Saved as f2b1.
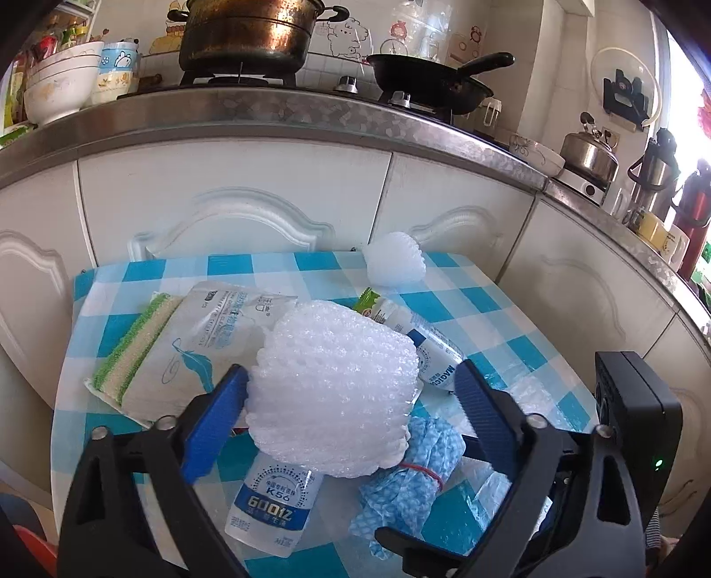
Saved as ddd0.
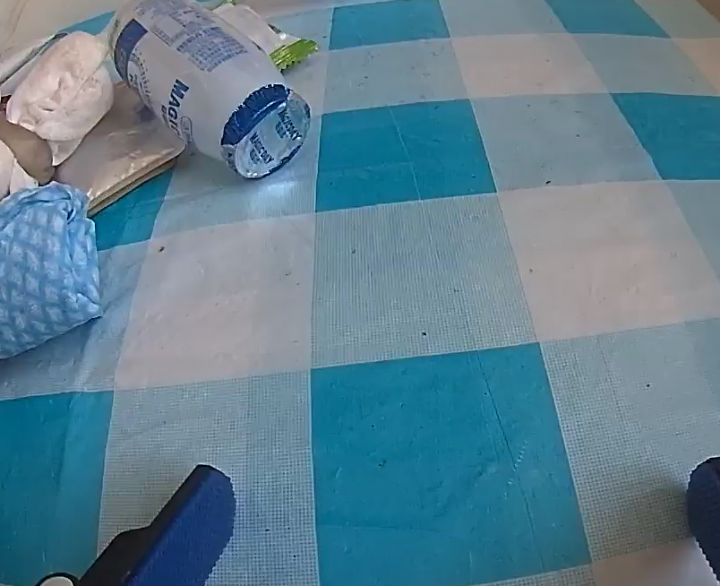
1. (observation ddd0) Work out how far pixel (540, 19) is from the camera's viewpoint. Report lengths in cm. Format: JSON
{"result_cm": 23.8}
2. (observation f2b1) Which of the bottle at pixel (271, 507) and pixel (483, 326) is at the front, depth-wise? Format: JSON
{"result": "bottle at pixel (271, 507)"}
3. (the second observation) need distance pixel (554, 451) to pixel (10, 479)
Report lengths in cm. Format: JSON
{"result_cm": 13.9}
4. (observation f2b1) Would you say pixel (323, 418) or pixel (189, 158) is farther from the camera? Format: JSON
{"result": "pixel (189, 158)"}
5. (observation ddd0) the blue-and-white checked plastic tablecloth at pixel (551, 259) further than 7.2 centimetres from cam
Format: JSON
{"result": true}
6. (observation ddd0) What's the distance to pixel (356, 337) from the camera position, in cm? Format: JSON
{"result_cm": 13.4}
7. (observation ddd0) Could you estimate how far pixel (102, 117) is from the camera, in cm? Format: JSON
{"result_cm": 19.6}
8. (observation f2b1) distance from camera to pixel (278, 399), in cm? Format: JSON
{"result_cm": 9.7}
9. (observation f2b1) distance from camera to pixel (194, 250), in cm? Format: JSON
{"result_cm": 30.6}
